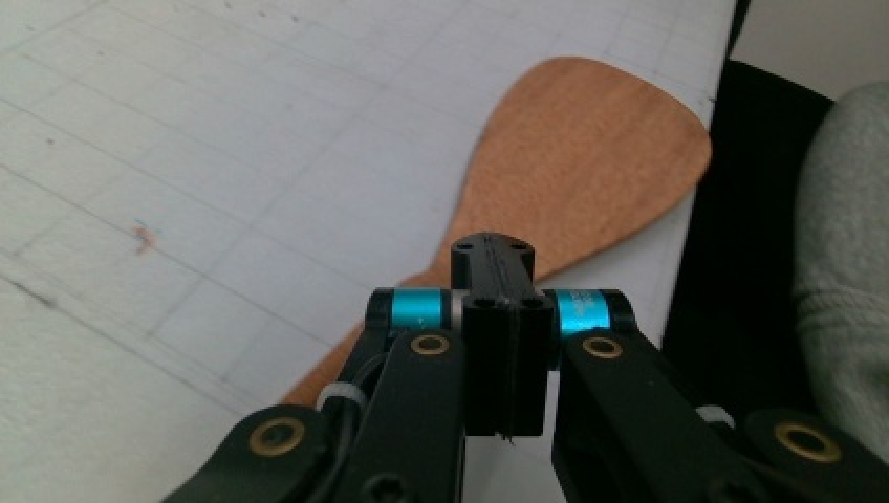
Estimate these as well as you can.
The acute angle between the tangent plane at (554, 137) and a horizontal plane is 4°.
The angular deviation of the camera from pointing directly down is 33°.
